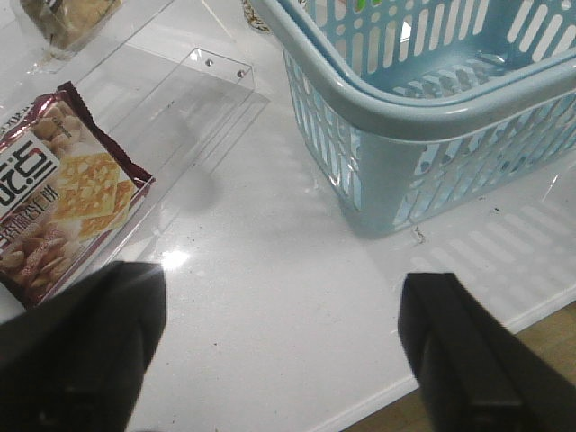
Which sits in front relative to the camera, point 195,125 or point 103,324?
point 103,324
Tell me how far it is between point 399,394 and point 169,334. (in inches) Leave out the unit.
7.1
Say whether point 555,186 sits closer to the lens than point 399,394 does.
No
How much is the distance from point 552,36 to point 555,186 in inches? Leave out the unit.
6.4
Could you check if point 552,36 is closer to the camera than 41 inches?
Yes
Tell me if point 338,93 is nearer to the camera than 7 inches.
No
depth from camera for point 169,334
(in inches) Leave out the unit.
14.0
